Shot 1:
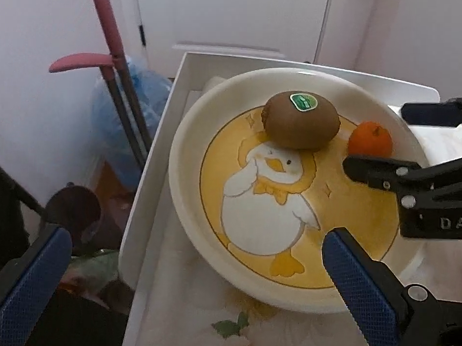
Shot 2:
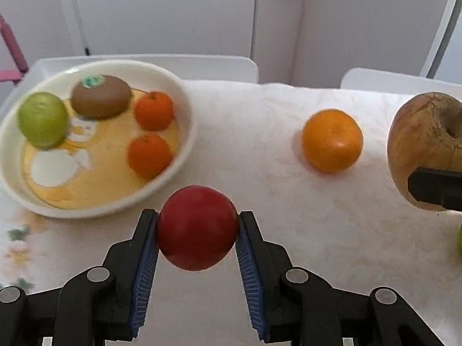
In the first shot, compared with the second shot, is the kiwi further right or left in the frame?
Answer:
right
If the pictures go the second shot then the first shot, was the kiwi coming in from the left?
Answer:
yes
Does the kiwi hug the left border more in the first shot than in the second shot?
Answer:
no
